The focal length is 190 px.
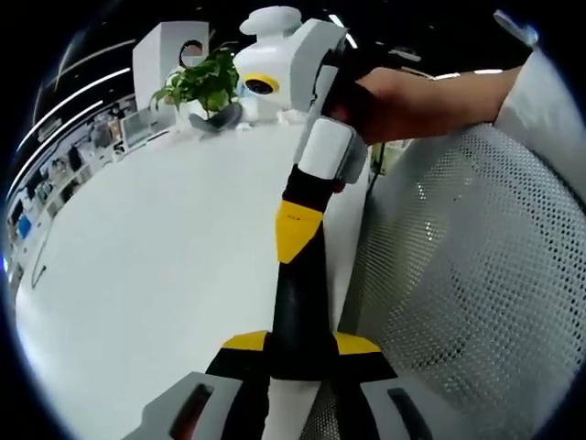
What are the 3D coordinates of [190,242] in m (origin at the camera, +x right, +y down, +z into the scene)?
(-0.122, 0.006, 0.184)

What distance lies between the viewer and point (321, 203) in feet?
0.419

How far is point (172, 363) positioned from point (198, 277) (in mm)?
82

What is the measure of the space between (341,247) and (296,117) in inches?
19.55

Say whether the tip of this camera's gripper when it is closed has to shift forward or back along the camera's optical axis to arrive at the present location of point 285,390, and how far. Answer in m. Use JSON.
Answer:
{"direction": "back", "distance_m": 0.028}

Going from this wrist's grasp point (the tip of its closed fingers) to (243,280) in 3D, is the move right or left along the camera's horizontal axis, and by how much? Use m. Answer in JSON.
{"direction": "left", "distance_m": 0.049}

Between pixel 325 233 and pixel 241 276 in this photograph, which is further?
pixel 325 233

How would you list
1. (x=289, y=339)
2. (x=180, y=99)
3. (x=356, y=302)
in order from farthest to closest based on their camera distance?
(x=180, y=99), (x=356, y=302), (x=289, y=339)

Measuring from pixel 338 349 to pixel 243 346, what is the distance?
47 mm

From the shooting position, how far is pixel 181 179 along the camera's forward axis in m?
0.289

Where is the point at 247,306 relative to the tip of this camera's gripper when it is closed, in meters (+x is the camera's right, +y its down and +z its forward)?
(-0.041, 0.004, 0.015)

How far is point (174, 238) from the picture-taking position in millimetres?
187

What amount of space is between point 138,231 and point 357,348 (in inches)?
11.25

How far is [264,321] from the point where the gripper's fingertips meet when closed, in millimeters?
30

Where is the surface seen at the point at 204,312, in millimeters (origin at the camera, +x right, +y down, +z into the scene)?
(-80, 60, 132)

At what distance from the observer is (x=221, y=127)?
493mm

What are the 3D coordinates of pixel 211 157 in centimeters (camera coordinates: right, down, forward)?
(-19.2, -16.6, 34.8)

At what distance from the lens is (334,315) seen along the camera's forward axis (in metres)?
0.135

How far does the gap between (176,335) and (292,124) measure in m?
0.575

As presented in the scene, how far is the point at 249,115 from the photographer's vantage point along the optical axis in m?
0.519

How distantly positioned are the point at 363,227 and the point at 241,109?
0.552 m

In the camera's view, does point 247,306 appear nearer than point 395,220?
Yes

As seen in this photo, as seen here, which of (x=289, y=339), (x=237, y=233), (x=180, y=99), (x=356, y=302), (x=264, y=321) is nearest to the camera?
(x=289, y=339)

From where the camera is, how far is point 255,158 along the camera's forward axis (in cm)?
33.1

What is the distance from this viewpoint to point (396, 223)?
167mm

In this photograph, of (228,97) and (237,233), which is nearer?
(237,233)

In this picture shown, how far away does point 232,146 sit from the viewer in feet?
1.278
